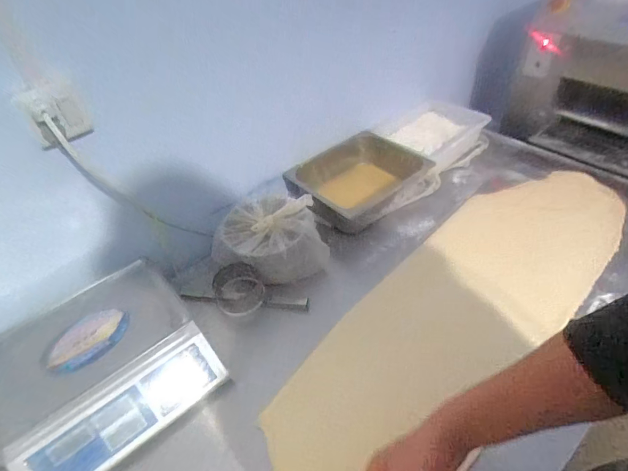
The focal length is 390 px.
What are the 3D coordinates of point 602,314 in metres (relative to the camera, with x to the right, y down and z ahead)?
(0.304, 0.083, 0.408)

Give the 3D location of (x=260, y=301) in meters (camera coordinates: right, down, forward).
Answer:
(-0.115, 0.143, 0.837)

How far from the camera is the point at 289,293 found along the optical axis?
90.0cm

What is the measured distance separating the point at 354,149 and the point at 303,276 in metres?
0.45

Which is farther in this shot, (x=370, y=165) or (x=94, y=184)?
(x=370, y=165)

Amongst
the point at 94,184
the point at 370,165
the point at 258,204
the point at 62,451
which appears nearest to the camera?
the point at 62,451

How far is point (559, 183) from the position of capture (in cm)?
105.7

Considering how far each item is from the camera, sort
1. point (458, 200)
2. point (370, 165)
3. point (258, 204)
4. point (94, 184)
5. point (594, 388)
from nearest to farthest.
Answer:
point (594, 388) < point (94, 184) < point (258, 204) < point (458, 200) < point (370, 165)

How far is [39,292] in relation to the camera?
78.5cm

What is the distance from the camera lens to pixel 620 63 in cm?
103.8

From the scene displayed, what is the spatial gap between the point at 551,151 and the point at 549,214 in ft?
1.04

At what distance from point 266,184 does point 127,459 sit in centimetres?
65.9

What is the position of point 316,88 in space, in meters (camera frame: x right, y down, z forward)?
(0.007, -0.387, 1.021)

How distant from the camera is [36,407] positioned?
701mm

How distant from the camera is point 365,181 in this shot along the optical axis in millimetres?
1177

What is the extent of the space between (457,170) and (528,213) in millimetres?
237

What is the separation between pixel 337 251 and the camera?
92.8cm

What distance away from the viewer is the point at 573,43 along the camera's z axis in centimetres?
104.0

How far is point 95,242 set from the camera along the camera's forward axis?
0.80 meters

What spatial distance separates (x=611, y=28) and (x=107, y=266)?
1.36m

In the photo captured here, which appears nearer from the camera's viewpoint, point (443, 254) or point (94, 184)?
point (94, 184)

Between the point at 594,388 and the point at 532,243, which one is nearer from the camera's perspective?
the point at 594,388

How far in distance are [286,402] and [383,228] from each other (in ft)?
1.62
